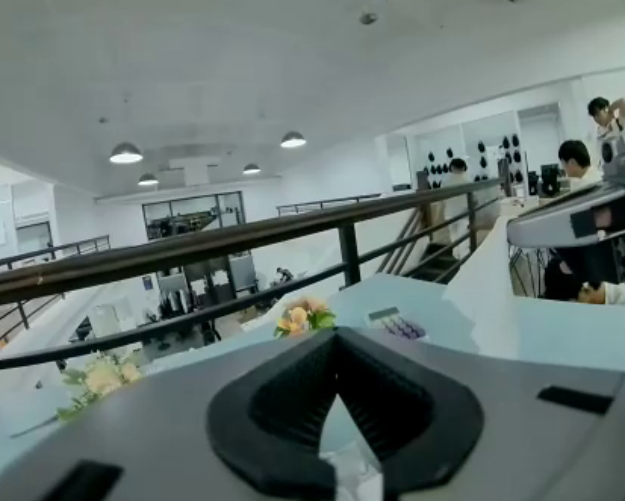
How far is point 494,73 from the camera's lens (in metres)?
1.90

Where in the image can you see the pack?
[353, 488]

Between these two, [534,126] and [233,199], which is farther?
[233,199]

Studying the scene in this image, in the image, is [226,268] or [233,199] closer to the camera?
[233,199]

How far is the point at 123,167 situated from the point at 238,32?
14.075 feet

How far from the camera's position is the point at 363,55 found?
2892 millimetres

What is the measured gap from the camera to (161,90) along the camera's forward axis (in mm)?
2793

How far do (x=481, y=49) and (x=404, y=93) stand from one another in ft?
4.49

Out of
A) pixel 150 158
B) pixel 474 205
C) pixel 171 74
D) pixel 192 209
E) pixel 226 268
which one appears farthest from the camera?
pixel 226 268

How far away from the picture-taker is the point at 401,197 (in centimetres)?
100.8

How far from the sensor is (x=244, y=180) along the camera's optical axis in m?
5.62

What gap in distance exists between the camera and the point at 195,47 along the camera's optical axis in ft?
7.17

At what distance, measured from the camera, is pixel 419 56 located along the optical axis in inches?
96.88

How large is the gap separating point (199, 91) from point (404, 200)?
13.328 feet

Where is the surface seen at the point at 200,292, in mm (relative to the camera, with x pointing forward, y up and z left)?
(6568, -1319, 3319)

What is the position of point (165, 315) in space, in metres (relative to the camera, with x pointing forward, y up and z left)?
(5.815, -1.886, 4.028)

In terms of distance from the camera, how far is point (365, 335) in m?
0.10

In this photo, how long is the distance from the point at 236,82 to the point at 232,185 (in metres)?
2.79
